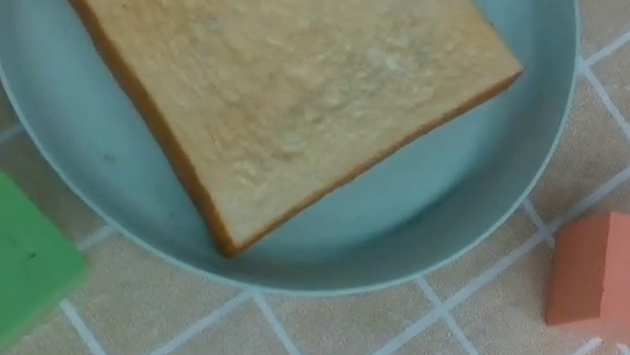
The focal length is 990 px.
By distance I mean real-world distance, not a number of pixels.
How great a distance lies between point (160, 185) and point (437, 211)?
3.52 inches

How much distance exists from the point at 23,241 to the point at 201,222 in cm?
6.0

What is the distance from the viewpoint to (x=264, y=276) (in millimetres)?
293

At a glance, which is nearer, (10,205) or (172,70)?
(10,205)

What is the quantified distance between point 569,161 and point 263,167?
0.375 feet

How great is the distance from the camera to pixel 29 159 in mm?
298

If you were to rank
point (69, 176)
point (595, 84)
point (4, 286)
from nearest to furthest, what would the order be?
point (4, 286) < point (69, 176) < point (595, 84)

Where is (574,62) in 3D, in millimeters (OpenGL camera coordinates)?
(85, 38, -329)

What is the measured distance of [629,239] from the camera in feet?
1.001

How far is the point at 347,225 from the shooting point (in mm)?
317

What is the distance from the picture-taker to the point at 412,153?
12.89 inches

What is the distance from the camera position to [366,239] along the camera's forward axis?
1.039 ft

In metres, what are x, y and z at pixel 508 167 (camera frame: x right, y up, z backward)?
(0.063, 0.003, -0.324)

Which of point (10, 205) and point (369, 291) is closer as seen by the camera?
point (10, 205)

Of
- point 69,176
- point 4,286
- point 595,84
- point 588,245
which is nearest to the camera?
point 4,286

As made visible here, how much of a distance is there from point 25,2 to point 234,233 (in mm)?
93

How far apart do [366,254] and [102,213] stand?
8.4 centimetres

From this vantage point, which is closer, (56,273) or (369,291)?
(56,273)

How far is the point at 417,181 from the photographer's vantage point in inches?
12.85

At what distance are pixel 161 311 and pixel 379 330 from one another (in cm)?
6.9

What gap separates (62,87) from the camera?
11.90 inches

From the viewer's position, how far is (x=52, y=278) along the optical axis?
0.851 feet

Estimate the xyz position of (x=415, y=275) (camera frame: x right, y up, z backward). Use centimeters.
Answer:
(3.0, -2.9, -29.9)
